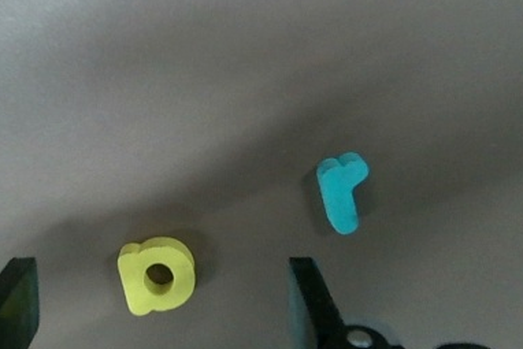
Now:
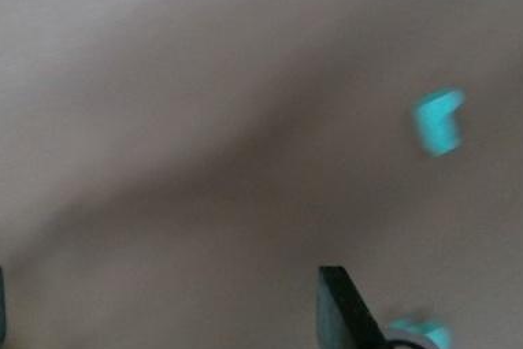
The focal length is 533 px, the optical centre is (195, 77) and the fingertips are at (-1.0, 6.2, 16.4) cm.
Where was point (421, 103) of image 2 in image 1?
[325, 168]
